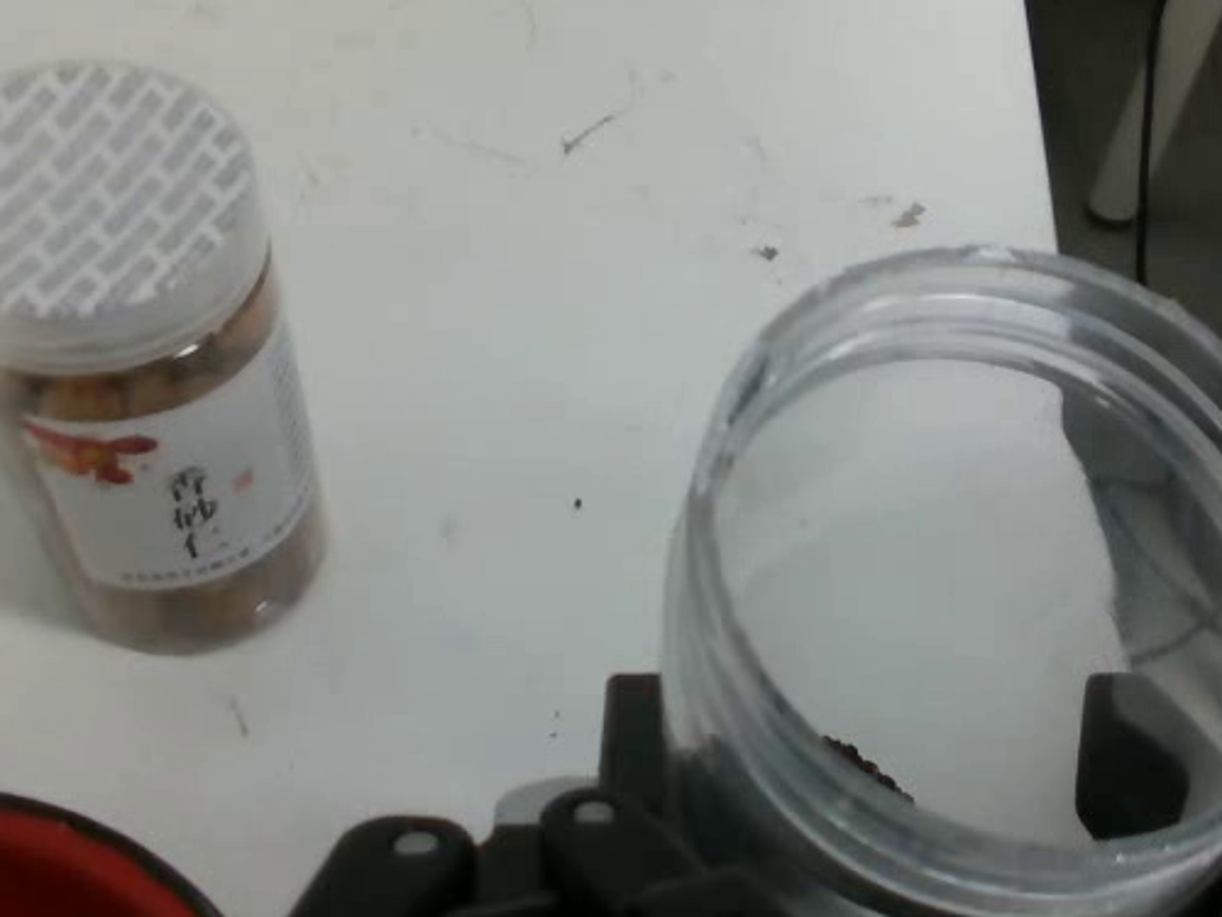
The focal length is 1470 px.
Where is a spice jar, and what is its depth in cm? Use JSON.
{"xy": [74, 211], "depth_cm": 26.3}
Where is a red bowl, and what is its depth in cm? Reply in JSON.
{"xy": [10, 908], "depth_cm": 26.9}
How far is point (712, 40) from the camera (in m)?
0.479
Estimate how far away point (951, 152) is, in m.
0.459
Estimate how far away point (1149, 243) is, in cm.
118.8
